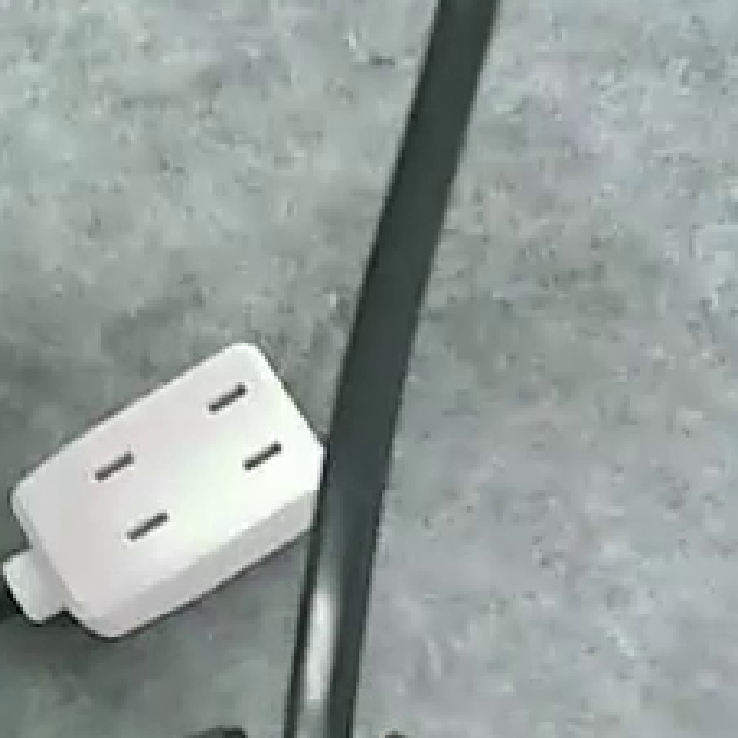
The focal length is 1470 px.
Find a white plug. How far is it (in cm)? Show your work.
Location: (187, 484)
Edge pixels: (15, 592), (302, 417)
Size in pixels = sqrt((302 - 15)^2 + (592 - 417)^2) = 336 px
Real size: about 5.6 cm
Distance = focal length * real size / size in pixels = 1470 * 5.6 / 336 = 24.5 cm
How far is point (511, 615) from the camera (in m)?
0.263
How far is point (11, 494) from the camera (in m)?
0.258
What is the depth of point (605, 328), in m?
0.283
